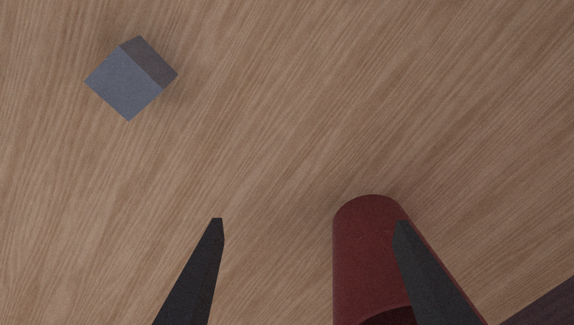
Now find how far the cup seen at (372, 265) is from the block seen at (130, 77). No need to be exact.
17 cm.
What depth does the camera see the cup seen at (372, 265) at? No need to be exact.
20 cm.
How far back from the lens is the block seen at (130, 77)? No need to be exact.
18 cm.
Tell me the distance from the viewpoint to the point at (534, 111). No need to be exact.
23 cm.
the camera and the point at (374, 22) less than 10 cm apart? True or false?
False.
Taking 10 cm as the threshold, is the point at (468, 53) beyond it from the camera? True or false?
True.
